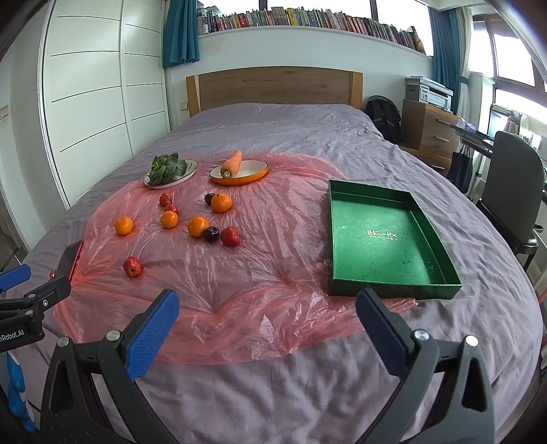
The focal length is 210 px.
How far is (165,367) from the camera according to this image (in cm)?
18.2

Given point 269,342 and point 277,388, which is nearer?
point 277,388

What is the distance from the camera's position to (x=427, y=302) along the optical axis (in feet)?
0.734

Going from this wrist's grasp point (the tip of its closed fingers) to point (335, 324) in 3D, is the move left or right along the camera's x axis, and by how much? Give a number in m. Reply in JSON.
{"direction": "right", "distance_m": 0.077}

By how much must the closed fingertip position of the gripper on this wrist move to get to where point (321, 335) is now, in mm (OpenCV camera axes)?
(60, 82, 80)

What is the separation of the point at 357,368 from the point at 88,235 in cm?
59.2

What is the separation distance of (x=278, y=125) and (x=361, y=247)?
104.0 centimetres

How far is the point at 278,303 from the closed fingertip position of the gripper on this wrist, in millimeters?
134

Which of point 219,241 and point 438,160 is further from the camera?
point 438,160

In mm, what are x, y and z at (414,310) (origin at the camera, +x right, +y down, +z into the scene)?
(201, 111, 219)

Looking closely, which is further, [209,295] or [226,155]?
[226,155]

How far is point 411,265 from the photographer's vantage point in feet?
0.955

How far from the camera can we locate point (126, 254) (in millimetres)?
338

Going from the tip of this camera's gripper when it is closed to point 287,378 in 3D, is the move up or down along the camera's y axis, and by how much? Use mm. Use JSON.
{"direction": "down", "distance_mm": 121}

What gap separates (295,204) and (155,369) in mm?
371

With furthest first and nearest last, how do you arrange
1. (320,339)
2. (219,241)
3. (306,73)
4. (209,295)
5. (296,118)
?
1. (306,73)
2. (296,118)
3. (219,241)
4. (209,295)
5. (320,339)

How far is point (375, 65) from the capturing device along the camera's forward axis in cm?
126.1

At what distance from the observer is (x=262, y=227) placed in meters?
0.374

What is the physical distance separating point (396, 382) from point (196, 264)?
32.1 centimetres

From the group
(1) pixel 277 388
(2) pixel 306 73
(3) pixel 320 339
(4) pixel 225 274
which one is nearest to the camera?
(1) pixel 277 388

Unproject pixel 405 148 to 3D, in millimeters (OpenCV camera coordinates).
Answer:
(1130, -658, 1360)

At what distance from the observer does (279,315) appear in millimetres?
237

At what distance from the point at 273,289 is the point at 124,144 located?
1544 millimetres

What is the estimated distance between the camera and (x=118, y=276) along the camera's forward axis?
293 millimetres

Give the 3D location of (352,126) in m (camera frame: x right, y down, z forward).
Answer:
(0.559, -0.670, 1.184)

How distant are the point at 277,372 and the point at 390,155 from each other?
35.60 inches

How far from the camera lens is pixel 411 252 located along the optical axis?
31.5 cm
